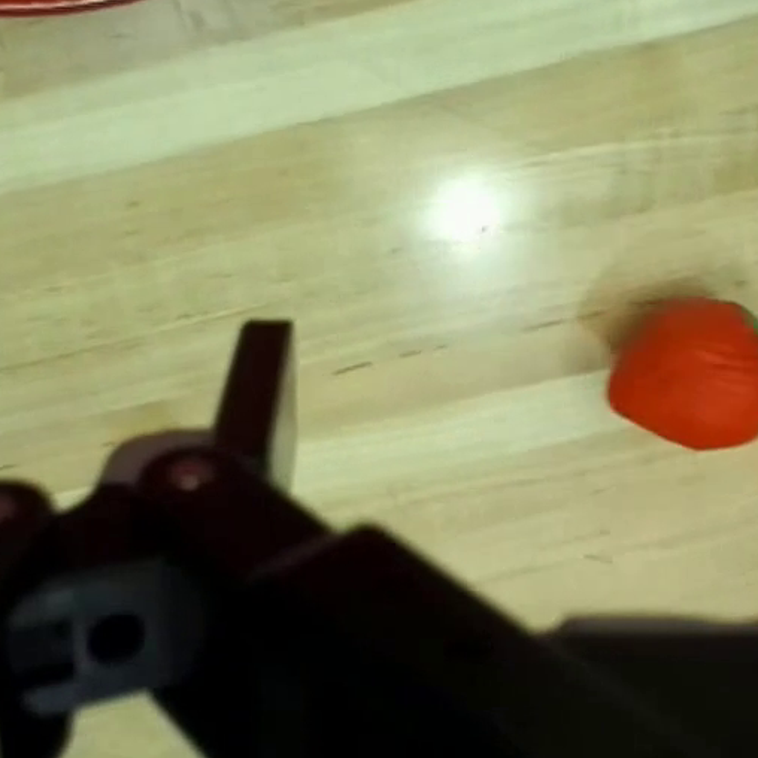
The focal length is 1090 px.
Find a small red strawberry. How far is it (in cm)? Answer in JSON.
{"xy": [699, 373], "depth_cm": 30.8}
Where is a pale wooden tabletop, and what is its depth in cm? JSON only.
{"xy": [36, 229], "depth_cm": 31.0}
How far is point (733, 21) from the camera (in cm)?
29.6
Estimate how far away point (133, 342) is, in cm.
33.0
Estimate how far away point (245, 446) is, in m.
0.12
